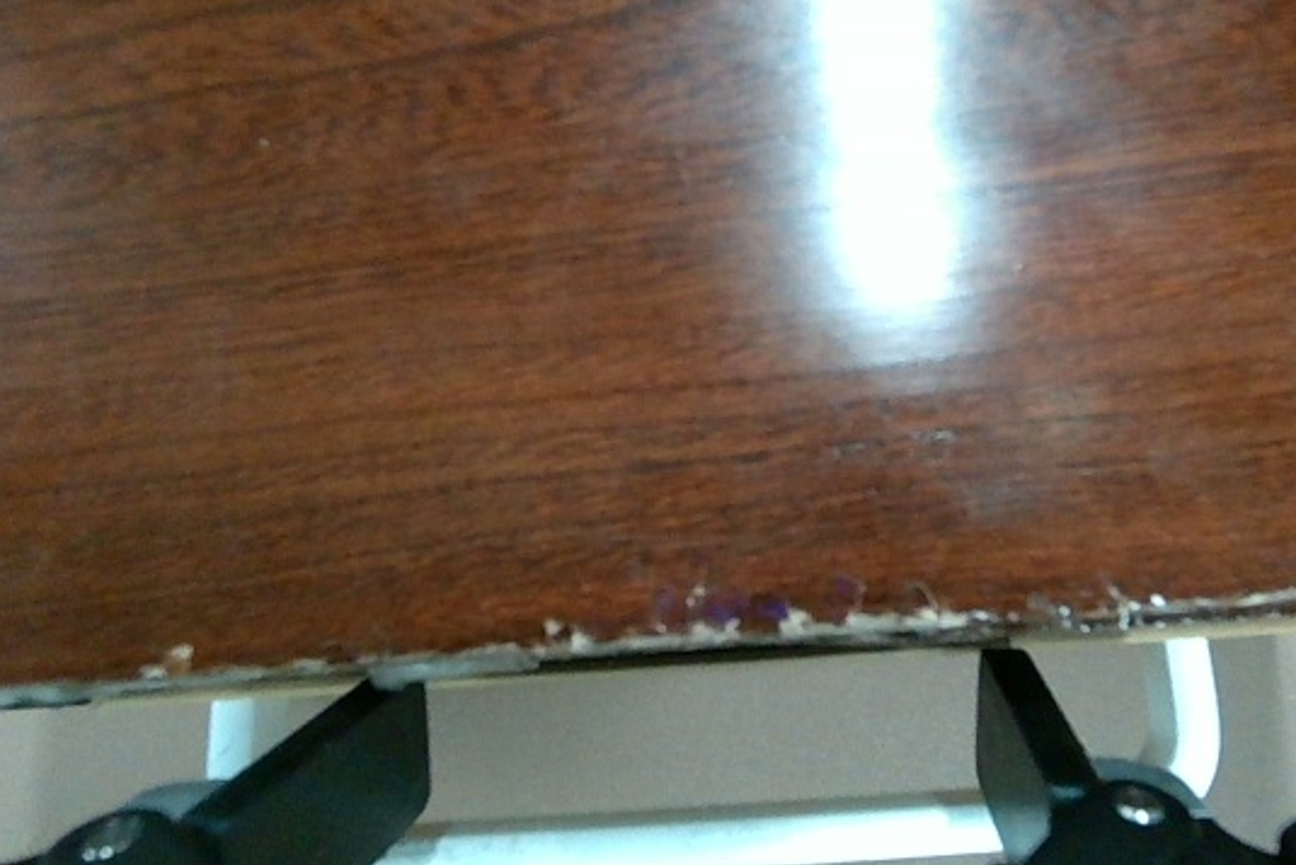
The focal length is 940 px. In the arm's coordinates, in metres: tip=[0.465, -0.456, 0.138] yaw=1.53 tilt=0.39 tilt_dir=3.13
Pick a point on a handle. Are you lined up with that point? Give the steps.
Handle: pixel (706, 841)
Spot straight below the gripper: (737, 669)
Offset right in the image ≈ 0.001 m
Offset up in the image ≈ -0.022 m
Image right, in the arm's axes = (cos(yaw), sin(yaw)) = (cos(1.53), sin(1.53)) = (0.041, 0.999)
Image up, in the arm's axes = (-sin(yaw), cos(yaw)) = (-0.999, 0.041)
Move = offset right × image right + offset up × image up = 0.001 × (0.041, 0.999) + (-0.022) × (-0.999, 0.041) = (0.022, 0.000) m
Target = tip + move = (0.465, -0.456) + (0.022, 0.000) = (0.487, -0.456) m
Length of the move = √(0.022² + 0.000²) = 0.022 m
Lined up (within 0.02 m)? 0.022 ≥ 0.02, so no
